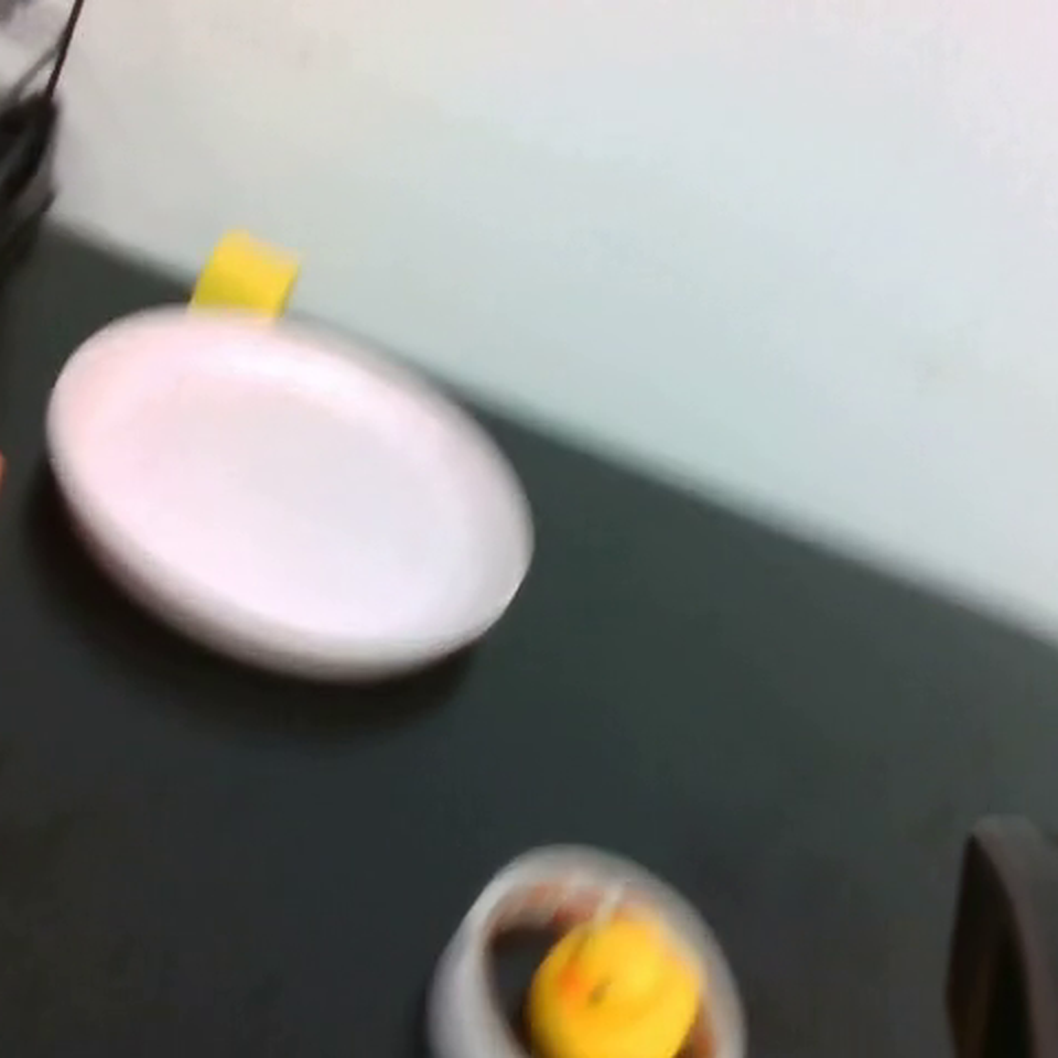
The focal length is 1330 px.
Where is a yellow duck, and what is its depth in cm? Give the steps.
Position in the image: (602, 981)
Edges: (532, 981), (699, 981)
Span in the image = 699 − 532 = 167 px
Physical span ≈ 5.3 cm
Depth = focal length × physical span ÷ span in the image = 1330 × 5.3 ÷ 167 = 42.2 cm
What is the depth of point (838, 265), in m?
0.669
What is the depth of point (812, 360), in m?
0.703
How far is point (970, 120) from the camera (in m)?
0.626
